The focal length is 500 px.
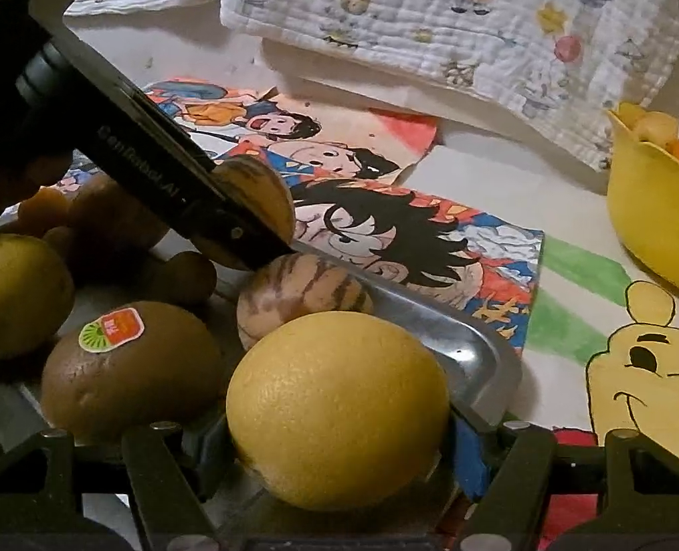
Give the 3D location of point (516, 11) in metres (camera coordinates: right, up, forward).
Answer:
(0.159, 0.239, 0.388)

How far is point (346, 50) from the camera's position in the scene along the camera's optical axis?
0.469 m

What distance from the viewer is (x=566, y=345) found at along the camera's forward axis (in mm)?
244

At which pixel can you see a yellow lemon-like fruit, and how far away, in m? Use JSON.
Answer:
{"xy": [334, 397], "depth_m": 0.107}

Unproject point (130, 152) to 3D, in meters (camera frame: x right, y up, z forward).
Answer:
(-0.068, 0.040, 0.149)

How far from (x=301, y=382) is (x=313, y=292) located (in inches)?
2.88

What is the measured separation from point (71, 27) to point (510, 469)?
855 mm

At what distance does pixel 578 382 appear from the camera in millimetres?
221

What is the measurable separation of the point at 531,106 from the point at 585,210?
0.107 m

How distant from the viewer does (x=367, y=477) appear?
0.106 meters

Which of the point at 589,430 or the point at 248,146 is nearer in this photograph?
the point at 589,430

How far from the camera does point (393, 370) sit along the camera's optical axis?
0.112 metres

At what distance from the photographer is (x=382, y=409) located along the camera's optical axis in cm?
10.7

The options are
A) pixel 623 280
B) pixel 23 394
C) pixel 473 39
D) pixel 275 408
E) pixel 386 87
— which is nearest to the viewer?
pixel 275 408

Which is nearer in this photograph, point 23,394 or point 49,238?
point 23,394

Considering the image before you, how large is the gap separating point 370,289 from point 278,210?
0.200 feet

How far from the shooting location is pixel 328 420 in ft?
0.345

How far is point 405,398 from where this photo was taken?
0.110 meters
